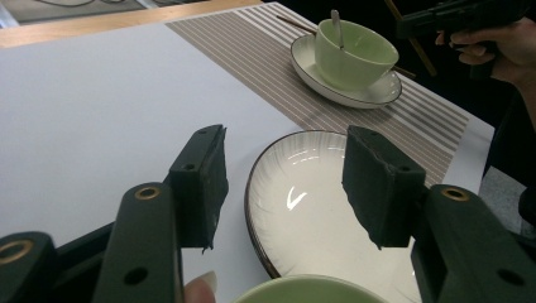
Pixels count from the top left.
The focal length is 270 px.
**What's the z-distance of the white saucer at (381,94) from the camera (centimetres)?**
41.3 centimetres

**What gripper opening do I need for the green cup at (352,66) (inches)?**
4.1 inches

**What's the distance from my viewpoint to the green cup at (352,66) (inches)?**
14.2 inches

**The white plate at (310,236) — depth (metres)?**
0.229 metres

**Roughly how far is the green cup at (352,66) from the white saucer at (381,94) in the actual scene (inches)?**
3.3 inches

